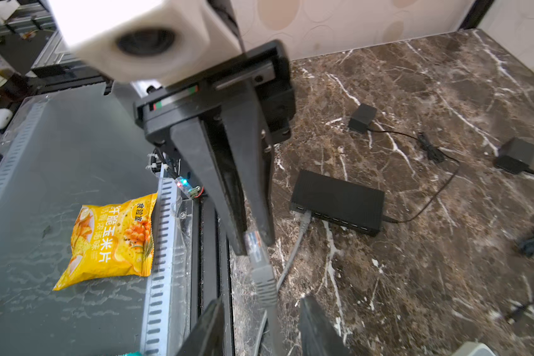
- Should the gripper translate right or left in the image frame to increase separation from the black switch at pixel (337, 200)?
A. right
B. left
- B
- Is the grey boot at pixel (263, 281) inside the sphere of radius 1cm centered on the gripper fingertips?
A. No
B. Yes
- A
- Which way, closer to the camera or farther from it, must the grey boot at pixel (263, 281) be carried to arrive at the black switch at pixel (337, 200)?
A. farther
B. closer
- A
- Picture-wise, does getting the black switch at pixel (337, 200) to the grey boot at pixel (263, 281) require moving it down or up?
A. up
B. down
- B
